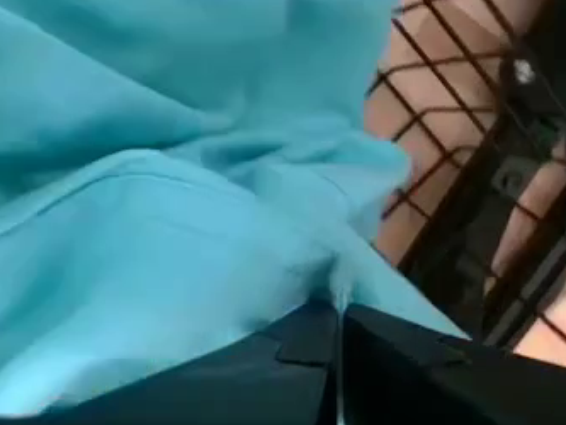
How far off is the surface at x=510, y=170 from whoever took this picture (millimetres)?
265mm
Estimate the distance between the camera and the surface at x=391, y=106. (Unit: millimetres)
256mm
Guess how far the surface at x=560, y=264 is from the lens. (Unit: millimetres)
293mm
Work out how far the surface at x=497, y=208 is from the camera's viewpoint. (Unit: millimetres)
269mm
